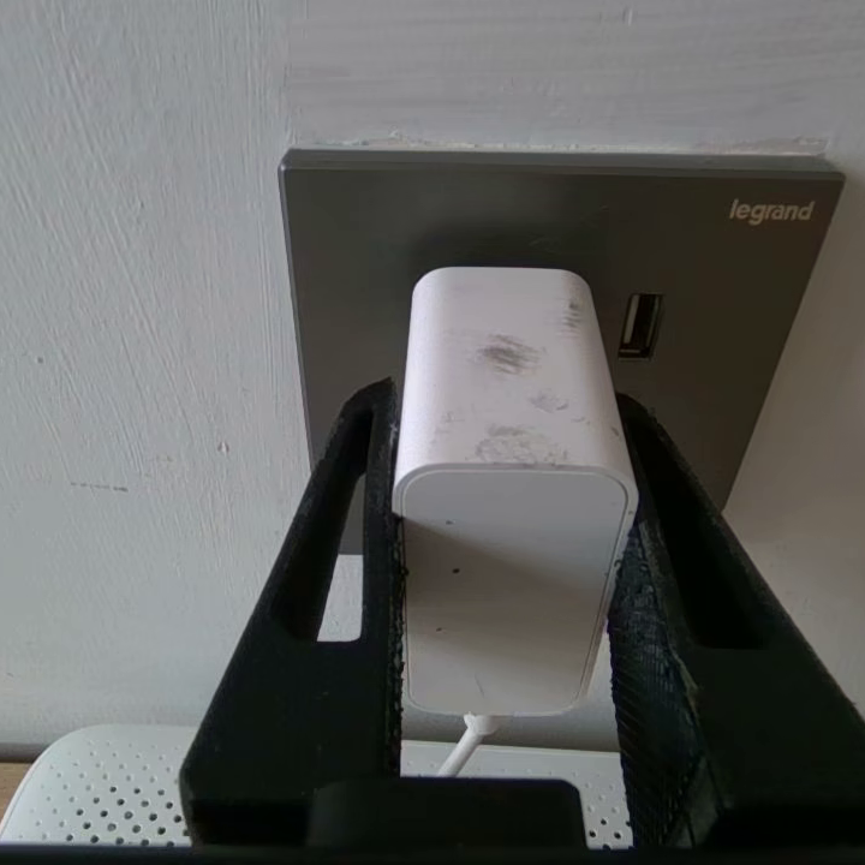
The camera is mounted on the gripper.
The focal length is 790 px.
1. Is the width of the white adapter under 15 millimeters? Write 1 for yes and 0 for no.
0
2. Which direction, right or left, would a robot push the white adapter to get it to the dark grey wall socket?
right
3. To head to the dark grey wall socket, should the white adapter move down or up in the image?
up
